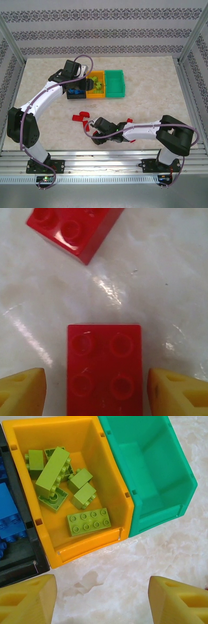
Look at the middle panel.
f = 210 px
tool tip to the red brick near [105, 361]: 13 millimeters
